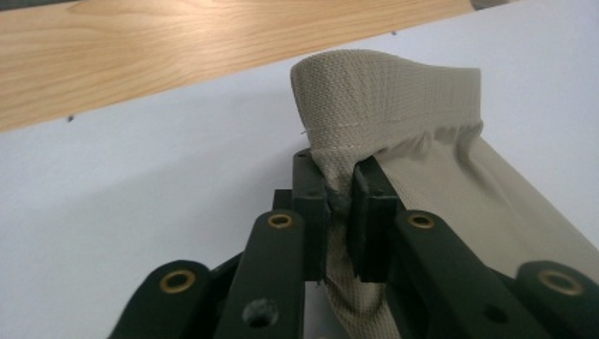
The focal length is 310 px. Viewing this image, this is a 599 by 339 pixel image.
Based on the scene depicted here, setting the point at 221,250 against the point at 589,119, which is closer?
the point at 221,250

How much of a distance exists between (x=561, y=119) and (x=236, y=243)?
231mm

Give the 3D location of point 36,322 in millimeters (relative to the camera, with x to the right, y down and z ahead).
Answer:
(-96, 56, 112)

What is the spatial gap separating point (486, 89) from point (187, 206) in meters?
0.205

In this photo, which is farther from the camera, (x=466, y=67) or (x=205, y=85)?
(x=466, y=67)

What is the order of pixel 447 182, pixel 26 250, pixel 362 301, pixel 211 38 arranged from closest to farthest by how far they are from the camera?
pixel 362 301, pixel 26 250, pixel 447 182, pixel 211 38

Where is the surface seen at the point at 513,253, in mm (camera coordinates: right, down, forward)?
(107, 42, 152)

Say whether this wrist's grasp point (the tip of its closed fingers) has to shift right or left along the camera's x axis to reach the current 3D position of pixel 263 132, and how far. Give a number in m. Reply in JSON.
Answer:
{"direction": "left", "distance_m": 0.029}

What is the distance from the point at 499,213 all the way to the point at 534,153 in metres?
0.060

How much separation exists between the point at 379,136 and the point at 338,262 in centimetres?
4.6

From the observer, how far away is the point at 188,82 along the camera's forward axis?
19.1 cm

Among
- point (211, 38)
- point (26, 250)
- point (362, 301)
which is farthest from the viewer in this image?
point (211, 38)

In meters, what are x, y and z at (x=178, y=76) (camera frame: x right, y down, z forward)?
(-0.076, -0.058, 0.192)

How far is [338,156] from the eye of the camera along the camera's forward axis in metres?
0.096

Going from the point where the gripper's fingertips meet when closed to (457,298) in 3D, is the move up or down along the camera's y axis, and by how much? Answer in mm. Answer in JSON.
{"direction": "down", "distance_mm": 20}

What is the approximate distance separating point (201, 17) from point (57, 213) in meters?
0.157

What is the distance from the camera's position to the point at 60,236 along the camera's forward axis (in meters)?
0.125

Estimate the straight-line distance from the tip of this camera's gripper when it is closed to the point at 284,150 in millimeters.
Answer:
54

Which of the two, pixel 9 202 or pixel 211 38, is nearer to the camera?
pixel 9 202

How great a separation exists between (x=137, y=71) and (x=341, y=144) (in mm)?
154

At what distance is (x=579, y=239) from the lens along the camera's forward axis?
0.169 metres

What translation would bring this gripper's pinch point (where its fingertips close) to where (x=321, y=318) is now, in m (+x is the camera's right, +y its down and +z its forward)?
(-0.001, 0.061, 0.018)

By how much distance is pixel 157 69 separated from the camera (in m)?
0.191

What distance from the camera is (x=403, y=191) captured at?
0.474 feet

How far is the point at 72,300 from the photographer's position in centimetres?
11.6

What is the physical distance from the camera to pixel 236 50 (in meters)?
0.209

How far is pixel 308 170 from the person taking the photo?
9.9 centimetres
